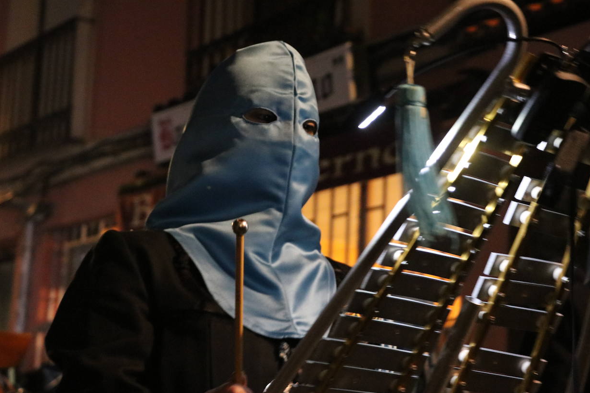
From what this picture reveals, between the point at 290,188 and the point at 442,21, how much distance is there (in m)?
0.57

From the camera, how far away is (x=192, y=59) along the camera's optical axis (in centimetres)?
723

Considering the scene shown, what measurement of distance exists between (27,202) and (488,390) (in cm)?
816

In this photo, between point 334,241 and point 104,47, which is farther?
point 104,47

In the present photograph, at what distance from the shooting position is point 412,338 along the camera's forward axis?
44.3 inches

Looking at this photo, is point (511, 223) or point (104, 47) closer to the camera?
point (511, 223)

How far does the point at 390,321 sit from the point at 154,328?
501 mm

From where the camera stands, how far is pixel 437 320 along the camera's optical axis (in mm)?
1139

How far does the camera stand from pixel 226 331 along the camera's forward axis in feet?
4.77

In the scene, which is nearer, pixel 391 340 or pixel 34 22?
pixel 391 340

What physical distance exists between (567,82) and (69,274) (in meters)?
7.73

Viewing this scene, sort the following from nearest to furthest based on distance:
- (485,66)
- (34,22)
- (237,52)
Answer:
1. (237,52)
2. (485,66)
3. (34,22)

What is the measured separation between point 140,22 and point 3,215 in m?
2.73

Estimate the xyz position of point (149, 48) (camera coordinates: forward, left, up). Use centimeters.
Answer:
(774, 133, 135)

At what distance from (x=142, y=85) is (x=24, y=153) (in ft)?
6.52

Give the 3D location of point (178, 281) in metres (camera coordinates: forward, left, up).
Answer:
(1.46, 0.20, -0.15)

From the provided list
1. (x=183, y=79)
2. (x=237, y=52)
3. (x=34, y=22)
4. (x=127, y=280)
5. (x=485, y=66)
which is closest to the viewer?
(x=127, y=280)

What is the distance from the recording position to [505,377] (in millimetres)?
1165

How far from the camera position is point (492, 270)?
1.19m

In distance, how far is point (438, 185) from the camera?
3.60 feet

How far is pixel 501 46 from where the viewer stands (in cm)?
454

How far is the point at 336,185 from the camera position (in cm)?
546

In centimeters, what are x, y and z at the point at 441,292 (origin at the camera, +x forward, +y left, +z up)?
(113, -20, -13)
